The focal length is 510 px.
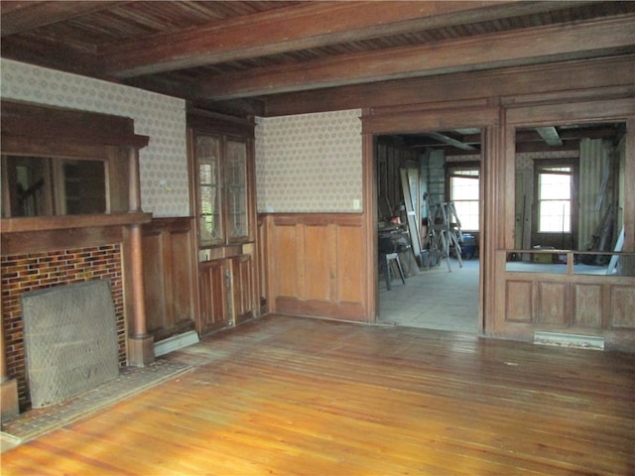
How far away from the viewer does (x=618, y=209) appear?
9125 millimetres

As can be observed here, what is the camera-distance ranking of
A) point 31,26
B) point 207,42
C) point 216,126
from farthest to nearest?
point 216,126 → point 207,42 → point 31,26

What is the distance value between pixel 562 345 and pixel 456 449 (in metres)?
2.56

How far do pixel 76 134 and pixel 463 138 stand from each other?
835 cm

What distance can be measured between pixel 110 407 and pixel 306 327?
8.52 ft

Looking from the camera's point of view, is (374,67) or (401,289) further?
(401,289)

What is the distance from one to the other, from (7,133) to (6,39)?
2.41ft

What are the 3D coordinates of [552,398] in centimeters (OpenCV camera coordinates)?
(174, 119, 380)

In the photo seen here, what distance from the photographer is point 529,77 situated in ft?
16.7

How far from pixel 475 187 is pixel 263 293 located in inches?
311

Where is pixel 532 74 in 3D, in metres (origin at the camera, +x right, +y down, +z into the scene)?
(2.13, -1.62, 5.08)

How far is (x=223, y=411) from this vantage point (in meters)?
3.69

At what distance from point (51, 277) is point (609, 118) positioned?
5147mm

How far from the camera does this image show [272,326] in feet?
19.8

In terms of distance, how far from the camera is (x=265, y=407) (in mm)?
3734

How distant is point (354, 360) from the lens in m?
4.76

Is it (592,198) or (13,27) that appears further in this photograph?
(592,198)

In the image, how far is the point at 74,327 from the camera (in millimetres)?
4059

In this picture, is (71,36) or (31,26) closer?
(31,26)

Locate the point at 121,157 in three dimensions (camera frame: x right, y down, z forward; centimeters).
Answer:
(-173, -71, 452)

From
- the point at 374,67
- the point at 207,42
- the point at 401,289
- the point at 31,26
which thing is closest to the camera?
the point at 31,26

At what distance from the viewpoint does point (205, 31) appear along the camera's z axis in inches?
152

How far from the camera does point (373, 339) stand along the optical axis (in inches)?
214
